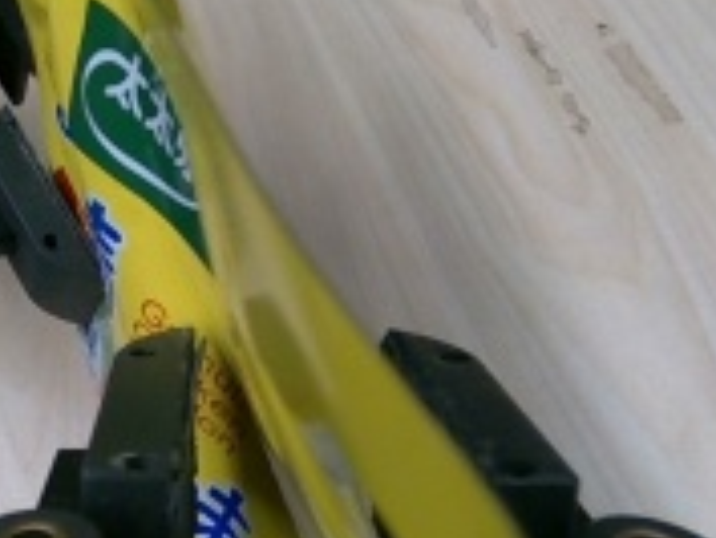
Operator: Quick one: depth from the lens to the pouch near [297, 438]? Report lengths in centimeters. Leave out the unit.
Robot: 8.8
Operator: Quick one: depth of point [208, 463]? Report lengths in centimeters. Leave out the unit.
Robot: 11.3
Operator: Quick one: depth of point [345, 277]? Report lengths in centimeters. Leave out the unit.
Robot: 27.7
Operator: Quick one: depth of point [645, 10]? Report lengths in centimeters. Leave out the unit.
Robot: 32.7
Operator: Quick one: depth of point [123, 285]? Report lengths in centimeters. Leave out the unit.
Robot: 14.9
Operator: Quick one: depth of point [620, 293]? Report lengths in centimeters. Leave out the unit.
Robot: 26.5
